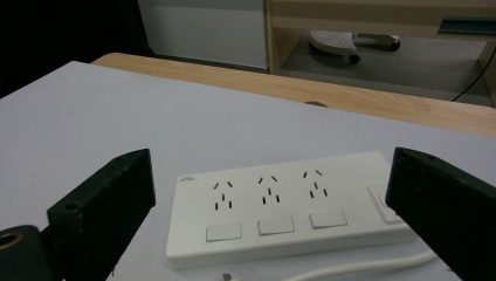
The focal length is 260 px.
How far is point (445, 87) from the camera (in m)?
1.357
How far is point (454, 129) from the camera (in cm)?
33.1
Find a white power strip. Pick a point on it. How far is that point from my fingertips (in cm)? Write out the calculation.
Where the fingertips would meet: pixel (267, 155), depth ≈ 11.2 cm
White power strip: pixel (300, 207), depth ≈ 22.2 cm
Forward = object depth - fingertip depth = 22.2 - 11.2 = 11.0 cm
Right of the fingertips ≈ 3.7 cm
Down from the fingertips ≈ 5.3 cm
Total distance = √(forward² + right² + down²) = √(11.0² + 3.7² + 5.3²) = 12.8 cm
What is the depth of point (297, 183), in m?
0.241
